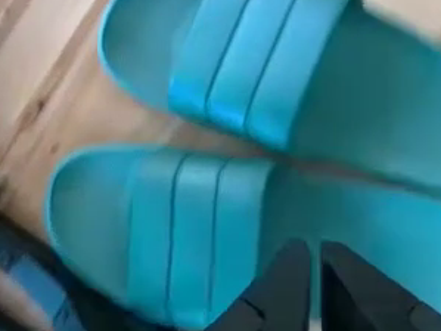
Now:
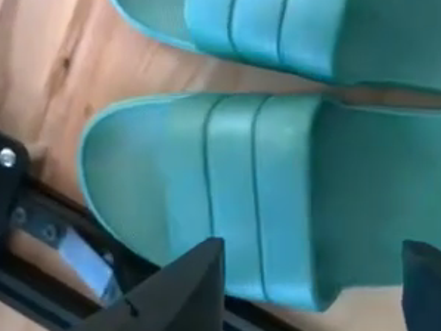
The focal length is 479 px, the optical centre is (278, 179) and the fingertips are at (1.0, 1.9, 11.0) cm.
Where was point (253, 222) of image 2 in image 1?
[207, 261]
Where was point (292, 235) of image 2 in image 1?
[241, 275]
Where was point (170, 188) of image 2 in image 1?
[136, 226]
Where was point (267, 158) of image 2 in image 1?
[226, 209]
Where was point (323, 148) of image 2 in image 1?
[271, 205]
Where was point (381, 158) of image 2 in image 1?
[313, 217]
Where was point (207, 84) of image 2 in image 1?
[170, 140]
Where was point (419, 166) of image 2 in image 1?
[341, 226]
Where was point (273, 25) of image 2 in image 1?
[244, 102]
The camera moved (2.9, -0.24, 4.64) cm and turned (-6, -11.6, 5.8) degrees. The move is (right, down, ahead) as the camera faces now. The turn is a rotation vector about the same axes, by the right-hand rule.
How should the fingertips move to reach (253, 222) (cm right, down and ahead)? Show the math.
Match in image 1: (207, 261)
Lens distortion: small
Corrected for the turn = (207, 261) rotated by (6, 11.6, -5.8) degrees = (311, 211)
Disparity in x = 311 - 253 = 58 px
Pixels from centre = 311 - 278 = 33 px
Depth = (focal length * move right - pixels from centre * move ahead) / disparity = (479 * 2.9 - 33 * 4.64) / 58 = (1389.1 - 153.12) / 58 = 1235.98 / 58 = 21.3 cm
Right of the camera = (x - centre x) * depth / focal length = (253 - 278) * 21.3 / 479 = -1.1 cm
Down from the camera = (y - centre y) * depth / focal length = (222 - 179) * 21.3 / 479 = 1.9 cm
From the fingertips = (right, down, depth) - fingertips = (-1.1, 1.9, 21.3) - (1.0, 1.9, 11.0) = (-2.1, 0.0, 10.3) cm
If I closed now, would that point be between the fingertips? no
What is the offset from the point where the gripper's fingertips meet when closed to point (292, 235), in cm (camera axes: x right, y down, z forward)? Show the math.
Match in image 1: (241, 275)
Lens distortion: small
Corrected for the turn = (241, 275) rotated by (6, 11.6, -5.8) degrees = (345, 222)
Disparity in x = 345 - 292 = 53 px
Pixels from centre = 345 - 278 = 67 px
Depth = (focal length * move right - pixels from centre * move ahead) / disparity = (479 * 2.9 - 67 * 4.64) / 53 = (1389.1 - 310.88) / 53 = 1078.22 / 53 = 20.3 cm
Right of the camera = (x - centre x) * depth / focal length = (292 - 278) * 20.3 / 479 = 0.6 cm
Down from the camera = (y - centre y) * depth / focal length = (235 - 179) * 20.3 / 479 = 2.4 cm
From the fingertips = (right, down, depth) - fingertips = (0.6, 2.4, 20.3) - (1.0, 1.9, 11.0) = (-0.4, 0.5, 9.3) cm
If I closed now, would that point be between the fingertips? no
